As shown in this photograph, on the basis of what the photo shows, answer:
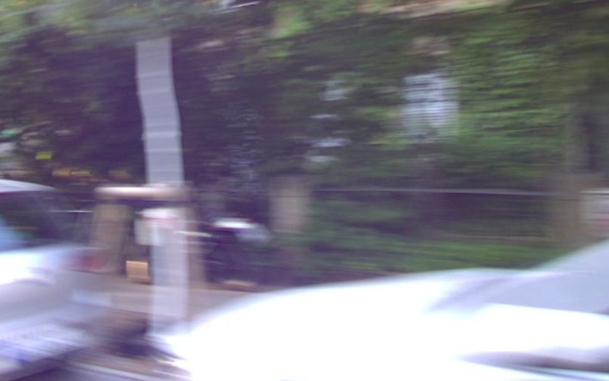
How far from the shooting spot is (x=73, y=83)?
9515mm

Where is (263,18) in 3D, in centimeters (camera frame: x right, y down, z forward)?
(-49, -196, 883)

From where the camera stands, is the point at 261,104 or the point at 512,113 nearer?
the point at 261,104

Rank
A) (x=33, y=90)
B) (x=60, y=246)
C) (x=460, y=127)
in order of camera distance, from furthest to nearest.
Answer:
(x=460, y=127)
(x=33, y=90)
(x=60, y=246)

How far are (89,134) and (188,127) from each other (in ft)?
5.87

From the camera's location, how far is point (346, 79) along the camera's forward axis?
9400 mm

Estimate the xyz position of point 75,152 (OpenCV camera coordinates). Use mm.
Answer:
(-3081, -488, 9827)

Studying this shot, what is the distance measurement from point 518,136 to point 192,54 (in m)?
7.30

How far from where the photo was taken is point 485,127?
1443 centimetres

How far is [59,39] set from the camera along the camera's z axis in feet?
27.4

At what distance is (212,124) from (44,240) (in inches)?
202

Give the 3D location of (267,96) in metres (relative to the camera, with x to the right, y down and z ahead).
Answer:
(-0.45, -1.06, 8.83)

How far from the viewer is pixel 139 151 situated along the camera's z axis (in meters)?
10.3

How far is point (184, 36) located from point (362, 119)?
2614 mm

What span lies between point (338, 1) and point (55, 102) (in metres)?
4.21

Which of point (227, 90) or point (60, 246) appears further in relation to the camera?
point (227, 90)

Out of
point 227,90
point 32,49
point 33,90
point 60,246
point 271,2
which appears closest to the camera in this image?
point 60,246

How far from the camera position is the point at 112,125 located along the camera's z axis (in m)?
12.0

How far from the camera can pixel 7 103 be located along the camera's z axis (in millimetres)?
9815

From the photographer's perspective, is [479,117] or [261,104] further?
[479,117]

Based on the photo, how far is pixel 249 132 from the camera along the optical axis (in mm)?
9473

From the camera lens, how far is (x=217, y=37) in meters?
9.17

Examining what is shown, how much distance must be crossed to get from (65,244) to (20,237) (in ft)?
1.21
